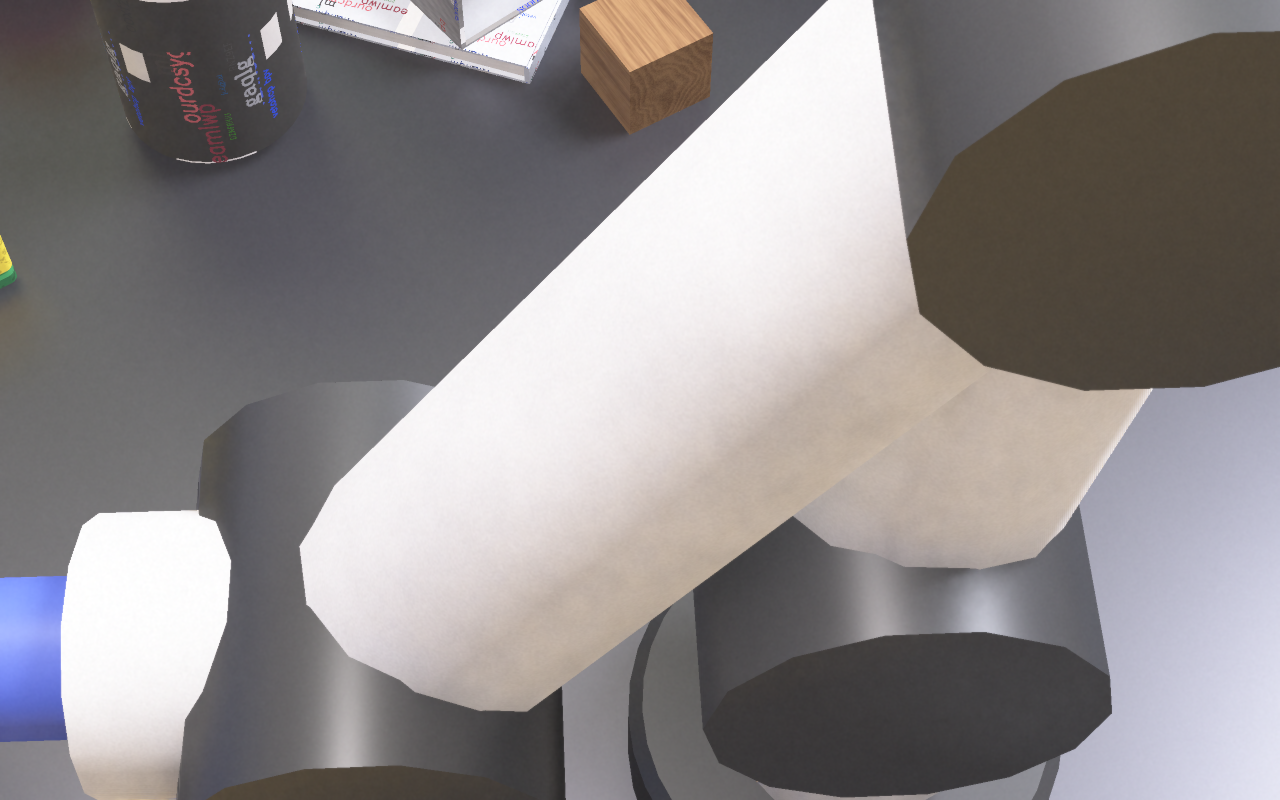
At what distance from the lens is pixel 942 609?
45.8 cm

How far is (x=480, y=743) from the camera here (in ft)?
1.615

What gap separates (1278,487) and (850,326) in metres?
0.351

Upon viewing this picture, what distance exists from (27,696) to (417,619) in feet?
0.380

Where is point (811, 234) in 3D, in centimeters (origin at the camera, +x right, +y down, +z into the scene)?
(3.0, -2.9, 37.7)

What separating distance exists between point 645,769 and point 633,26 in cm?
27.4

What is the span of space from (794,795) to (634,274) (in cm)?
22.3

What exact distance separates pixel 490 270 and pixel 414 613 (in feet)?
0.891

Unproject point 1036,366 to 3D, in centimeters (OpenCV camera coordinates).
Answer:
(6.8, -0.6, 36.6)

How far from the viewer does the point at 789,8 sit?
79.5cm

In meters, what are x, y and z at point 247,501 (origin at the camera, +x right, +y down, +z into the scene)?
(-0.096, 0.025, 0.525)

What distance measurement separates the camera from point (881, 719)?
0.493 meters

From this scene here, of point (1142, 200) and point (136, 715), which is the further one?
point (136, 715)

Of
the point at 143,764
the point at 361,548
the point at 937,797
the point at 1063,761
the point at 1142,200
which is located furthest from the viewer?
the point at 1063,761

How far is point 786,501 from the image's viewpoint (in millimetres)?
431

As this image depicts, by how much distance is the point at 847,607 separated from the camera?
462 mm

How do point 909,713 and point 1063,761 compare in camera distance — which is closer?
point 909,713

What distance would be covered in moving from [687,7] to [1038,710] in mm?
340

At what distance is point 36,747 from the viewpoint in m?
0.639

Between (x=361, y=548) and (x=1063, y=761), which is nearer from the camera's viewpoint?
(x=361, y=548)

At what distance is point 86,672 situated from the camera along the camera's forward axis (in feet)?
1.676

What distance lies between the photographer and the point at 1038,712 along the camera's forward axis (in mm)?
494

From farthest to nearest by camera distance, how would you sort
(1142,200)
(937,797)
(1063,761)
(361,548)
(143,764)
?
(1063,761), (937,797), (143,764), (361,548), (1142,200)
